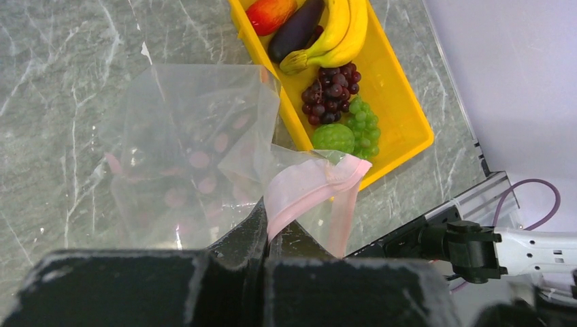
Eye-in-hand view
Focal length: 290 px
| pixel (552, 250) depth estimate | 38.1 centimeters |
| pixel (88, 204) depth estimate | 38.6 centimeters |
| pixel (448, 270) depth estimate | 58.1 centimeters |
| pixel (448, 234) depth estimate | 48.7 centimeters |
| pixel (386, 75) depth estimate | 54.8 centimeters |
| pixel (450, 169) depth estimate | 62.6 centimeters |
